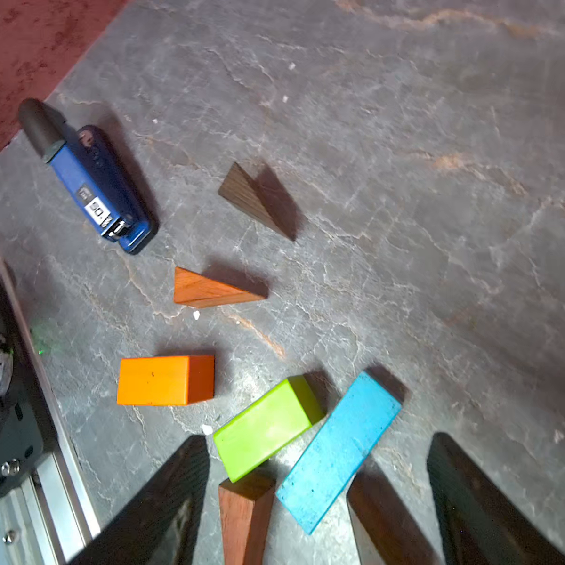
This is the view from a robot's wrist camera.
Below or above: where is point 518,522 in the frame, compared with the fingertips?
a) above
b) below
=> b
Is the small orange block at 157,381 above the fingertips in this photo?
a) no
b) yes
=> b
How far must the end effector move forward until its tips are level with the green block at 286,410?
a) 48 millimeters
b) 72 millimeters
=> b
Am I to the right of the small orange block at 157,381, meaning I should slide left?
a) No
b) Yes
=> b
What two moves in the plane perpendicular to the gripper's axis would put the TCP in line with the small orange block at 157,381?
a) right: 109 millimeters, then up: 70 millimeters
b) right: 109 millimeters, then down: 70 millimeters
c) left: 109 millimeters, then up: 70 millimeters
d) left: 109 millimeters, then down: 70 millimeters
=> d
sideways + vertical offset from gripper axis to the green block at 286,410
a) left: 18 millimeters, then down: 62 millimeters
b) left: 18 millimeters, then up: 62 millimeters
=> a
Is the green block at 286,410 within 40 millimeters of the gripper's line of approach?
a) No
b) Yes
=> a
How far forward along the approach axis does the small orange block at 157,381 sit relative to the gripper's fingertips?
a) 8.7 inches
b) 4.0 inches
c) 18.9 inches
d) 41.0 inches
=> b
